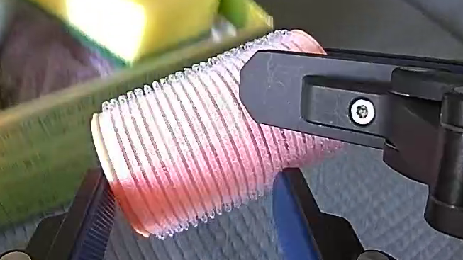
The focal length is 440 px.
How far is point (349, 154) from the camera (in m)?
0.219
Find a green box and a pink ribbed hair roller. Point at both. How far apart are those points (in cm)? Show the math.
Green box: pixel (12, 166), depth ≈ 15.7 cm
Pink ribbed hair roller: pixel (181, 153), depth ≈ 10.9 cm
Offset in the image plane ≈ 7.0 cm
Depth offset = 15.7 - 10.9 = 4.8 cm
Straight-line distance = sqrt(offset in the image plane^2 + depth offset^2) = sqrt(7.0^2 + 4.8^2) = 8.5 cm
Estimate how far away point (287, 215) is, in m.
0.100
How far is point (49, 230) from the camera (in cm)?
8.8
